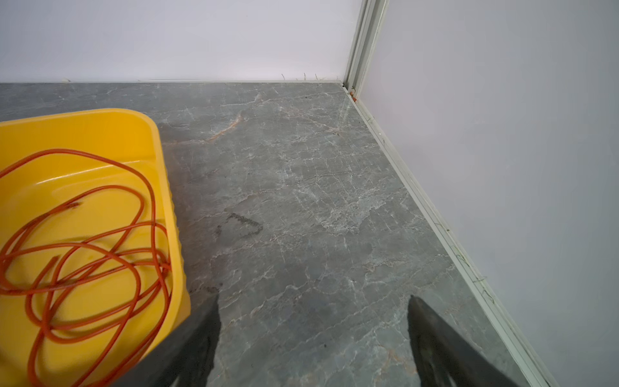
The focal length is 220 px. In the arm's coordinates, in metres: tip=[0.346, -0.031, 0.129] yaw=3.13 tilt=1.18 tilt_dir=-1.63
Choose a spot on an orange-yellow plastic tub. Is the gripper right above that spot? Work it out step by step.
Orange-yellow plastic tub: at (114, 133)
Going straight down, the gripper lands at: (295, 346)
Error right in the picture ≈ -0.206 m
Error up in the picture ≈ 0.171 m
Picture right, in the arm's axes = (cos(yaw), sin(yaw)) = (cos(3.13), sin(3.13)) = (-1.000, 0.012)
Picture up, in the arm's axes = (-sin(yaw), cos(yaw)) = (-0.012, -1.000)
Move = error right × picture right + error up × picture up = -0.206 × (-1.000, 0.012) + 0.171 × (-0.012, -1.000) = (0.204, -0.173) m
Goal = tip + move = (0.346, -0.031) + (0.204, -0.173) = (0.550, -0.204) m
Distance to move = √(0.204² + (-0.173)²) = 0.267 m
Lined up (within 0.02 m)? 0.267 ≥ 0.02, so no
